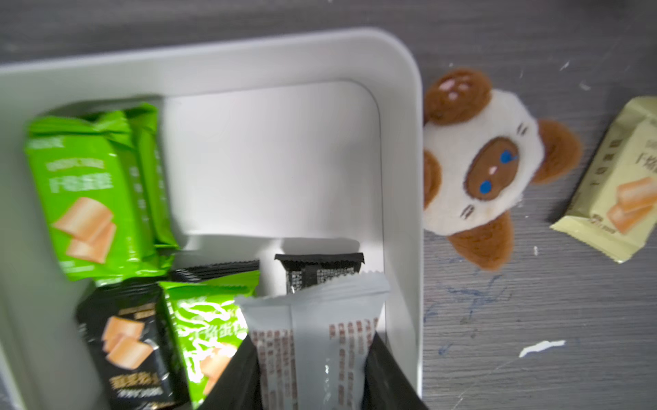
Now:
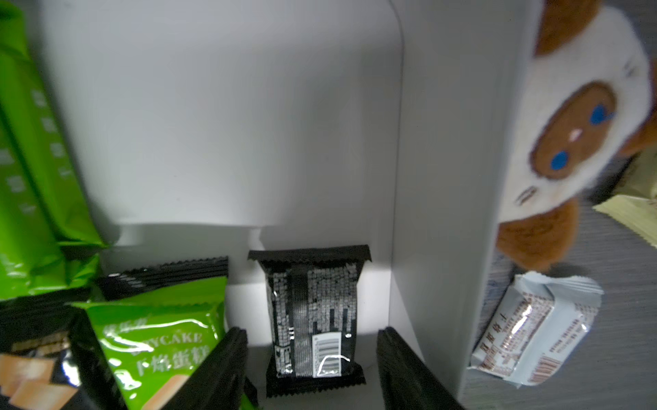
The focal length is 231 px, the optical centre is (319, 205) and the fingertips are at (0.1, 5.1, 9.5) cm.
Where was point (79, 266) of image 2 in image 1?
[164, 260]
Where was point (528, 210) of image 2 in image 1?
[472, 223]
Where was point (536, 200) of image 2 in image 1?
[475, 215]
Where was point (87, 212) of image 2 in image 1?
[170, 225]
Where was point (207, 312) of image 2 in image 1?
[246, 295]
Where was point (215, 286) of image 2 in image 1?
[252, 276]
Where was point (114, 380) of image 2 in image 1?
[179, 343]
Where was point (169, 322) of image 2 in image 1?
[219, 300]
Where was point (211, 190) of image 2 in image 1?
[251, 212]
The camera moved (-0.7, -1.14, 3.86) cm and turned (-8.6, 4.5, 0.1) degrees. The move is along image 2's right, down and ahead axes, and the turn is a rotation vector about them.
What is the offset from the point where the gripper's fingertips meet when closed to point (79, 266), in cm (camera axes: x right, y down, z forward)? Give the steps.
Match in image 1: (164, 260)
Lens distortion: small
With the camera's turn undone = (164, 260) rotated by (8.6, -4.5, -0.1) degrees = (141, 227)
Disparity in x = 141 - 79 = 62 px
Pixels from centre = 141 - 319 = -178 px
Depth = (focal length * move right - pixels from centre * move ahead) / disparity = (231 * (-0.7) - (-178) * 3.86) / 62 = (-161.7 - (-687.08)) / 62 = 525.38 / 62 = 8.5 cm
Right of the camera = (x - centre x) * depth / focal length = (79 - 319) * 8.5 / 231 = -8.8 cm
Down from the camera = (y - centre y) * depth / focal length = (266 - 205) * 8.5 / 231 = 2.2 cm
From the fingertips = (right, down, depth) - fingertips = (-8.8, 2.2, 8.5) - (0.1, 5.1, 9.5) = (-8.9, -2.9, -1.0) cm
Between the fingers? no
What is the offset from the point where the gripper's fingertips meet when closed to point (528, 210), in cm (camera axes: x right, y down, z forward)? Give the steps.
Match in image 1: (472, 223)
Lens distortion: small
With the camera's turn undone = (472, 223) rotated by (8.6, -4.5, -0.1) degrees = (447, 188)
Disparity in x = 447 - 528 = -81 px
Pixels from centre = 447 - 319 = 128 px
Depth = (focal length * move right - pixels from centre * move ahead) / disparity = (231 * (-0.7) - 128 * 3.86) / (-81) = (-161.7 - 494.08) / (-81) = -655.78 / (-81) = 8.1 cm
Right of the camera = (x - centre x) * depth / focal length = (528 - 319) * 8.1 / 231 = 7.3 cm
Down from the camera = (y - centre y) * depth / focal length = (210 - 205) * 8.1 / 231 = 0.2 cm
From the fingertips = (right, down, depth) - fingertips = (7.3, 0.2, 8.1) - (0.1, 5.1, 9.5) = (7.2, -4.9, -1.4) cm
Between the fingers? no
